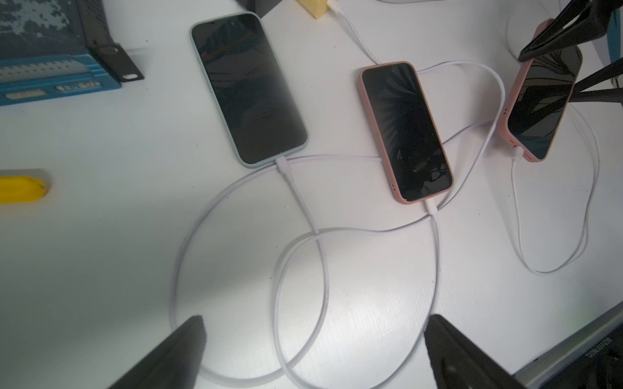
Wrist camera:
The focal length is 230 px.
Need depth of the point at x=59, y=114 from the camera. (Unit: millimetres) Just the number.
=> 199
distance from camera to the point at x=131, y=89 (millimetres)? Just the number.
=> 214
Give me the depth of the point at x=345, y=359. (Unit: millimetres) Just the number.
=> 209
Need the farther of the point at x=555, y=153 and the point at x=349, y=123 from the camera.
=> point at x=555, y=153
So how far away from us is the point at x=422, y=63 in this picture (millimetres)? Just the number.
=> 293
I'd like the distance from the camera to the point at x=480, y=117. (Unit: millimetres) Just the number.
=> 296
